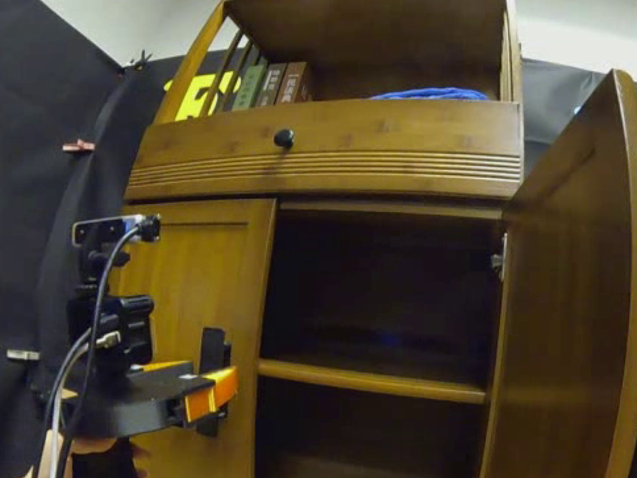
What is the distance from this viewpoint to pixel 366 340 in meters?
0.745

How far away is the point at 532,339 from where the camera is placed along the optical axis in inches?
10.01

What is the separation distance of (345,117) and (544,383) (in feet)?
1.381

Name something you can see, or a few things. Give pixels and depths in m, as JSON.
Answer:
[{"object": "shoe cabinet", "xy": [350, 262], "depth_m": 0.795}]

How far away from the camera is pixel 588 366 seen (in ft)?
0.500

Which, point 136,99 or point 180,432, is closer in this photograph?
point 180,432

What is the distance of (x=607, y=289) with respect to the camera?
14.7 centimetres

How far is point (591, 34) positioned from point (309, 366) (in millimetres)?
1497

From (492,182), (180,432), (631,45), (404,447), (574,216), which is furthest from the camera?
(631,45)

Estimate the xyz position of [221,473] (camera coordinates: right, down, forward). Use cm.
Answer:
(-13.9, 32.4, 45.0)

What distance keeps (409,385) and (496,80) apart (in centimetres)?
80.2

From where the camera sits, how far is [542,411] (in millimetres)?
201

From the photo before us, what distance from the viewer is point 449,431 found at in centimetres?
68.6

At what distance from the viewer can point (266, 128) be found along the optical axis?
550mm

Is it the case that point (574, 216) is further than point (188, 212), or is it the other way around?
point (188, 212)

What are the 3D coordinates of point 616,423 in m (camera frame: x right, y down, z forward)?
(0.109, 0.074, 0.112)

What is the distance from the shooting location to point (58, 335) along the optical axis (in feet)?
3.219

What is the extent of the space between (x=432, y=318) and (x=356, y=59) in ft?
2.273
